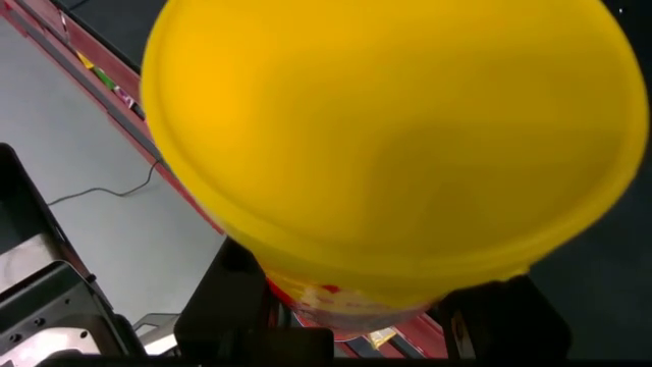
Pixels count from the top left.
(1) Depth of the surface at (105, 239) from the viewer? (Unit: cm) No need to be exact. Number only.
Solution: 133
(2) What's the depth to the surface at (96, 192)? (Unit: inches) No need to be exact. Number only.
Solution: 56
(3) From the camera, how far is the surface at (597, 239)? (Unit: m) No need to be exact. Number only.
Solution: 0.28
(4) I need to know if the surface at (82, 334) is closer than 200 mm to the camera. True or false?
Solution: False
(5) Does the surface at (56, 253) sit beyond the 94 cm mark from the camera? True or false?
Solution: False
